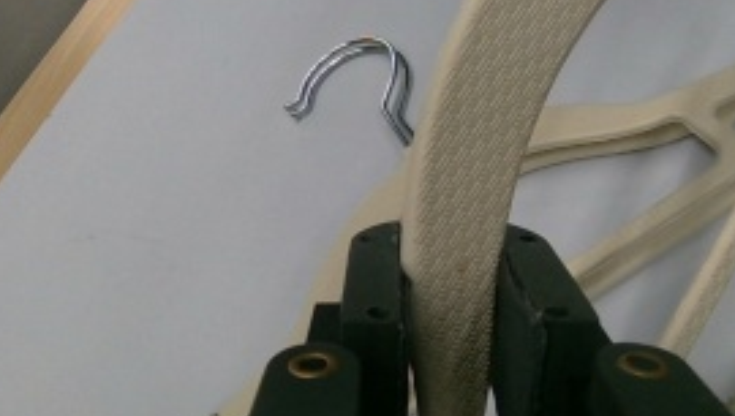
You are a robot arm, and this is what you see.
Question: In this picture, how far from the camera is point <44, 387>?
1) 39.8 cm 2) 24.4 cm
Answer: 2

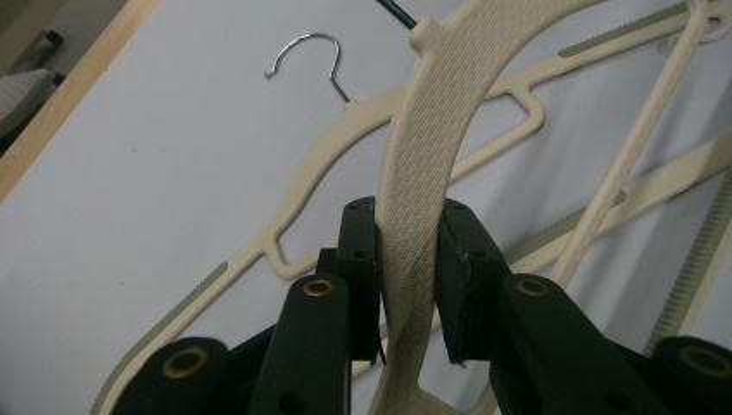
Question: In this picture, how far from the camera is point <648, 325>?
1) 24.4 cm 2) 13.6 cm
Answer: 2

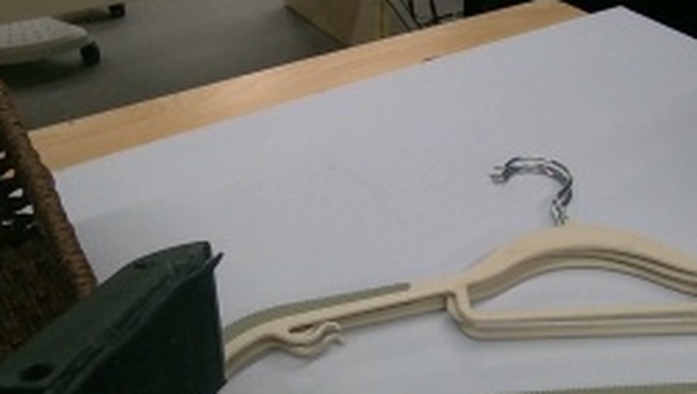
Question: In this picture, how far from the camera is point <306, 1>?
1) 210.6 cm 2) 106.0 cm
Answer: 1

